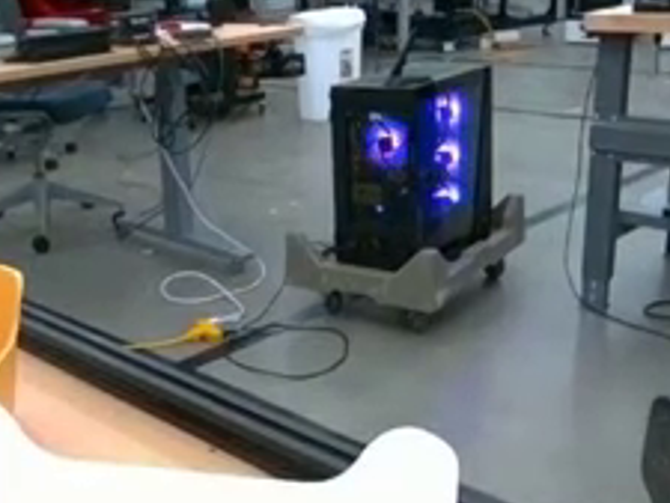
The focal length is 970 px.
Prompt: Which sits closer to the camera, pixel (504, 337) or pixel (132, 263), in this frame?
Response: pixel (504, 337)

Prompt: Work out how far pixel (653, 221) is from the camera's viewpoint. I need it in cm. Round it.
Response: 302 centimetres

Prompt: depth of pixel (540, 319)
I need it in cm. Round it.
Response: 284 centimetres

